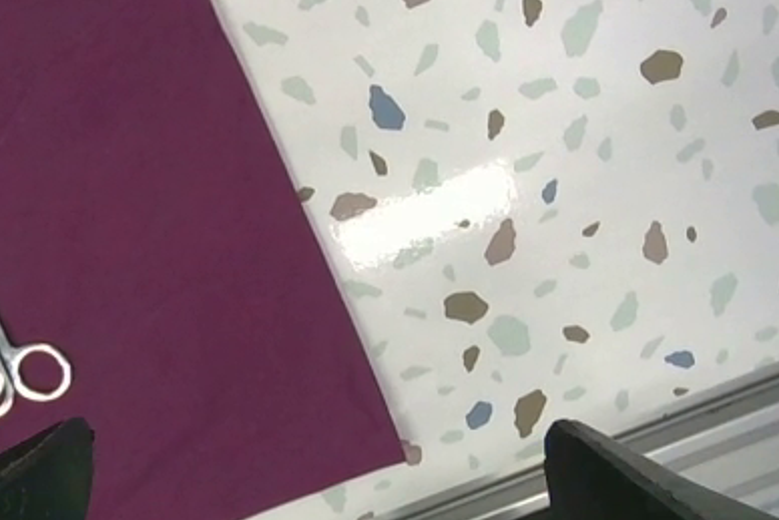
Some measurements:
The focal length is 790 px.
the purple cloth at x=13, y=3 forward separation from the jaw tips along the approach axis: 22.4 centimeters
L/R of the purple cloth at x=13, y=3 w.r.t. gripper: Left
